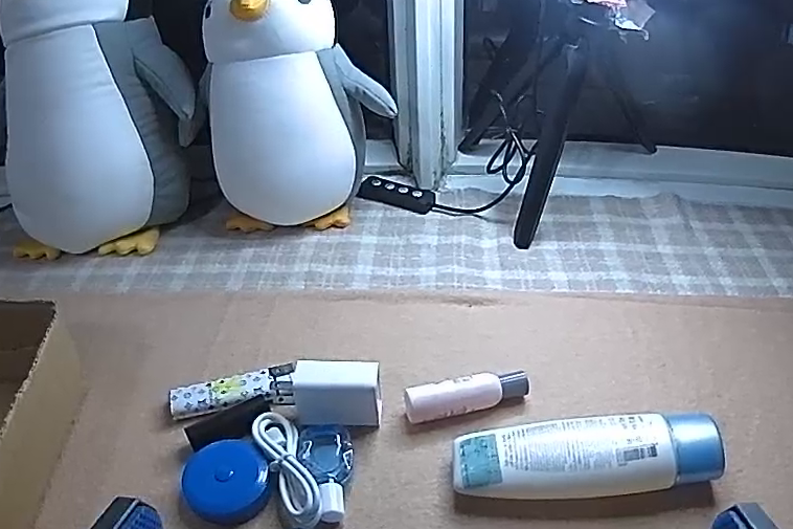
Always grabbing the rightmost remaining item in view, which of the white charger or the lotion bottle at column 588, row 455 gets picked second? the white charger
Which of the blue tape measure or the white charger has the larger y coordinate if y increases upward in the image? the white charger
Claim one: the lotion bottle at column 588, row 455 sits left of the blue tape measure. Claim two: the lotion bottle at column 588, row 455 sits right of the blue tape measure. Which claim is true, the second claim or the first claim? the second claim
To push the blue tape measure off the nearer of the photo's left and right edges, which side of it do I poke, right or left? right
